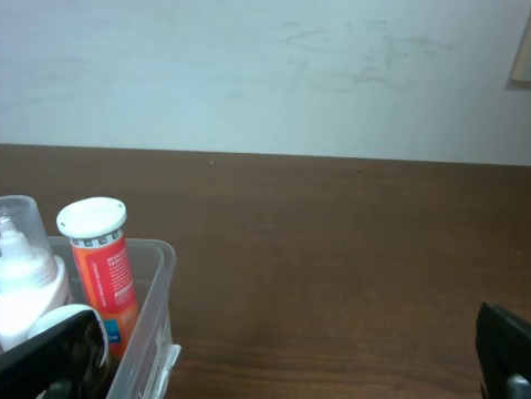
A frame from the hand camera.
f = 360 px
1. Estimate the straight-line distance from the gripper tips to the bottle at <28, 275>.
approx. 16.1 cm
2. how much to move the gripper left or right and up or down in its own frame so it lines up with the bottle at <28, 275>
left: 13.1 cm, down: 4.4 cm
